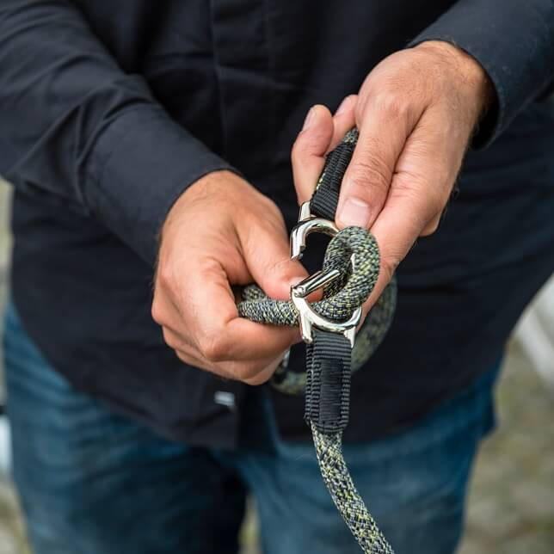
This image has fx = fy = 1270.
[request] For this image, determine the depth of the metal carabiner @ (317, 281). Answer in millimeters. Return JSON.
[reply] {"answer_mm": 576}
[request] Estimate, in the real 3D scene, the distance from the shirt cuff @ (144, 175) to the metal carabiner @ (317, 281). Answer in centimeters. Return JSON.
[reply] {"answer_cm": 16.3}
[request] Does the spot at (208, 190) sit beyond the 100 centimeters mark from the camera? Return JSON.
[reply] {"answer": false}
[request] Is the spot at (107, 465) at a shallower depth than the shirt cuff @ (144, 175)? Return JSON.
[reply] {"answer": false}
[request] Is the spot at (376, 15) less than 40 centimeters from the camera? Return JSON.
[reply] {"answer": false}
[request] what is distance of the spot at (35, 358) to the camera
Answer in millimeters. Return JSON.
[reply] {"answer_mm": 903}
